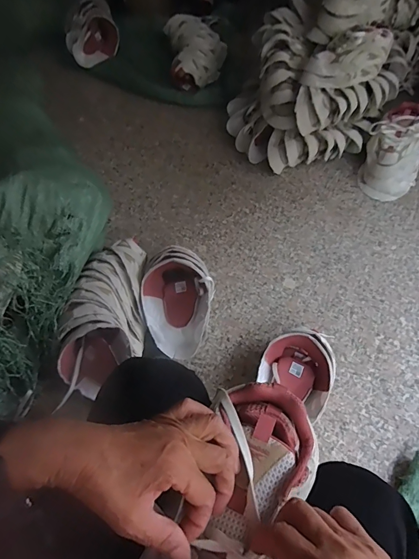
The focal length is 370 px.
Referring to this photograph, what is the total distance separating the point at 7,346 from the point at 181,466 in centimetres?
47.4

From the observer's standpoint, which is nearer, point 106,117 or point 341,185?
point 341,185

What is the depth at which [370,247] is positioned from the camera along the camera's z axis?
1.034 meters

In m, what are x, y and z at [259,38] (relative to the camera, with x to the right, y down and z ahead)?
(0.158, -0.764, 1.174)

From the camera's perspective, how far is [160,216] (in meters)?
1.098

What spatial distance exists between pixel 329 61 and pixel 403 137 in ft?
1.014

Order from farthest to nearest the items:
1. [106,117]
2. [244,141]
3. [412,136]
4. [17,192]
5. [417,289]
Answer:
[106,117], [244,141], [412,136], [417,289], [17,192]

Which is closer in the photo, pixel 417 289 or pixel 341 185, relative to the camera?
pixel 417 289

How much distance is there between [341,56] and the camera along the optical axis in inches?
39.77

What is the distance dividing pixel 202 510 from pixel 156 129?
4.124 feet

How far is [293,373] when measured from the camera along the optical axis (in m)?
0.782

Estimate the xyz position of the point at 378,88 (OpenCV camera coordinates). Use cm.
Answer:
(48.7, -54.8, 106.6)

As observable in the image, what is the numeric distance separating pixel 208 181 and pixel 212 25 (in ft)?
3.224

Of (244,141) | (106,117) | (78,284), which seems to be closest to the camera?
(78,284)

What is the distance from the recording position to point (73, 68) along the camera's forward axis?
1.504m

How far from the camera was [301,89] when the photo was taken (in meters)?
1.046

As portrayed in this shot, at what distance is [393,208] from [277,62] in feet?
1.829

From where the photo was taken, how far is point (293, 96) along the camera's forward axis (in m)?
1.067

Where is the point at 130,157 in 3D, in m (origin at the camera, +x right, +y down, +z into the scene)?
(-0.267, -0.408, 1.243)

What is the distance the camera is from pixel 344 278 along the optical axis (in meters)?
0.979

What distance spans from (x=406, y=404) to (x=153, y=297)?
60.3 centimetres

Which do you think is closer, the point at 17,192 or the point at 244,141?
the point at 17,192

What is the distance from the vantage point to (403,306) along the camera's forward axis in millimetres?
933
